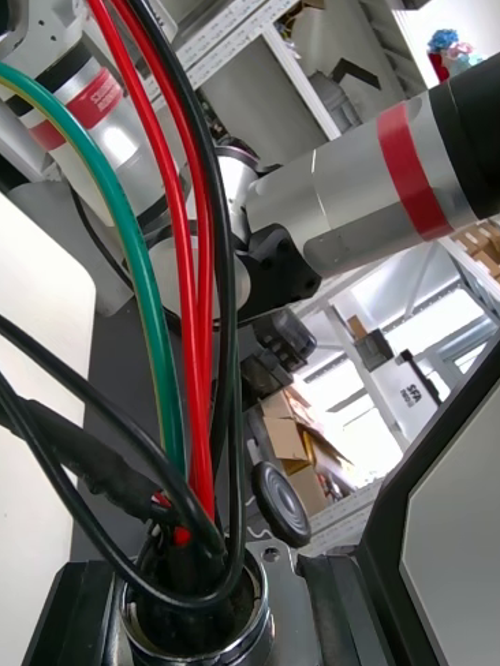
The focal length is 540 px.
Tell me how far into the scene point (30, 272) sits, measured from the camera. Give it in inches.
30.8
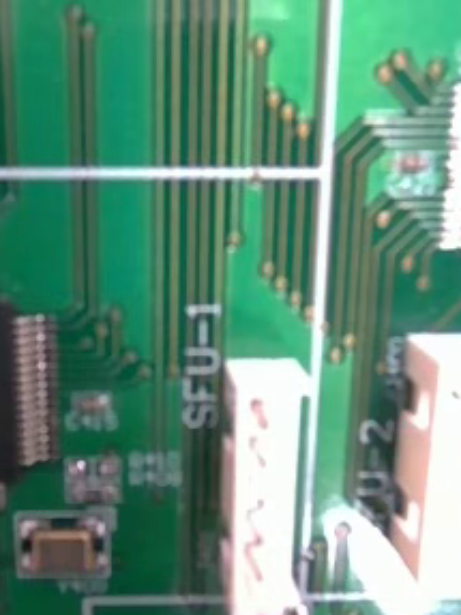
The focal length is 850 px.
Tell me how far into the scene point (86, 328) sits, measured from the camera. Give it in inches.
1.7
